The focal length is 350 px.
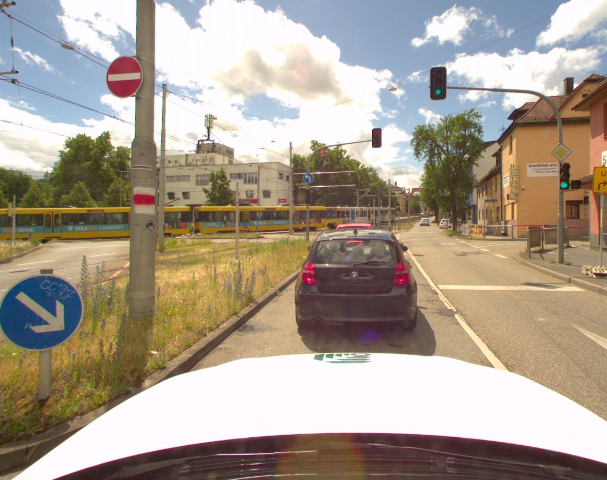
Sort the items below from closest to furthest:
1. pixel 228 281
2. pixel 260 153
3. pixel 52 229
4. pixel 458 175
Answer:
pixel 228 281
pixel 260 153
pixel 458 175
pixel 52 229

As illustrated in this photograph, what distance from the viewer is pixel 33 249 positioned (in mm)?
21440

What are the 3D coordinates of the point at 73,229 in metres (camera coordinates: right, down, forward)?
(-22.53, -1.11, 37.25)

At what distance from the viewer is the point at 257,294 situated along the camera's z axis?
22.5 feet

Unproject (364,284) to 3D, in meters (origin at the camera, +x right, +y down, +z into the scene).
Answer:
(0.79, 0.56, 4.46)

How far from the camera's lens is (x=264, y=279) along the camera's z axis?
8009 millimetres

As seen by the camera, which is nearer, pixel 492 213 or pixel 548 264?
pixel 548 264

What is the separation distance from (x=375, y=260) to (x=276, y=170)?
66.6 meters

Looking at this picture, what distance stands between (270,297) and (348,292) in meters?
2.70

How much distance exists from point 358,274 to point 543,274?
7525 millimetres

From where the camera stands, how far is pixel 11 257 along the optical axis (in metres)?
16.9

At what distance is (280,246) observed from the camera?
15726mm

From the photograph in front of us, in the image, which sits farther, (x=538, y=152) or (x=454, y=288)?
(x=538, y=152)

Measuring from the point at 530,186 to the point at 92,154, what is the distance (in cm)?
7526

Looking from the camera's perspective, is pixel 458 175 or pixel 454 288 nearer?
pixel 454 288

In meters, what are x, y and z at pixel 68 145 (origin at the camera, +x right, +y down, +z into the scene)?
(-45.71, -18.41, 73.01)

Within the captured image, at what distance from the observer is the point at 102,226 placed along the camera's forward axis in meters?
37.9

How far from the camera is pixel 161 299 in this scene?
592 centimetres

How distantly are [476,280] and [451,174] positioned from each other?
29.3 m

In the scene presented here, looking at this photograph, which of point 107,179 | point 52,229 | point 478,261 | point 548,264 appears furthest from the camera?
point 107,179

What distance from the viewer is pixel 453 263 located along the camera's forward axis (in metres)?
12.0

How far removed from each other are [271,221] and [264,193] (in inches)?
1017

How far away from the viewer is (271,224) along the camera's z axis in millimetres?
45347
